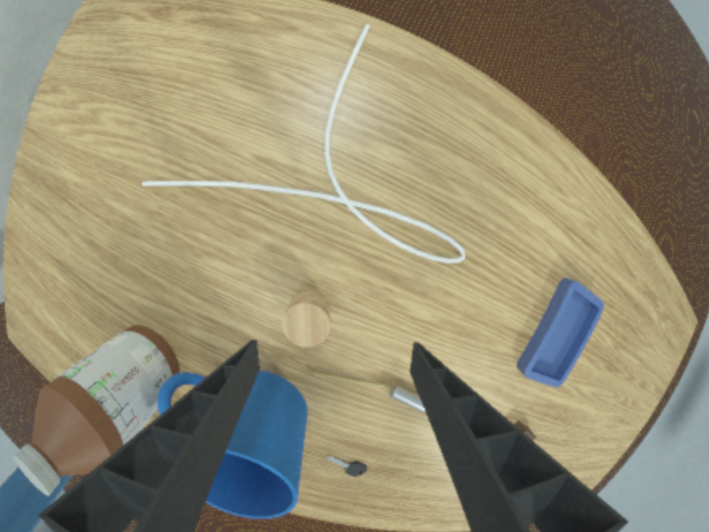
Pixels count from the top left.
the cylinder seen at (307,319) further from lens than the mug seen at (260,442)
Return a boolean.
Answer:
true
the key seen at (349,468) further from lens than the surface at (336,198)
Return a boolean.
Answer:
true
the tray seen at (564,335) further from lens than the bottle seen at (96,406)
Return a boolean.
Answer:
true
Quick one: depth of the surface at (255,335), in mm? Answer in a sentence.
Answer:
The range from the camera to the surface at (255,335) is 210 mm.
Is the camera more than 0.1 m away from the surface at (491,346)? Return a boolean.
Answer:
true
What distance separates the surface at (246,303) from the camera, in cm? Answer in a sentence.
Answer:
The range from the camera to the surface at (246,303) is 20.4 cm.
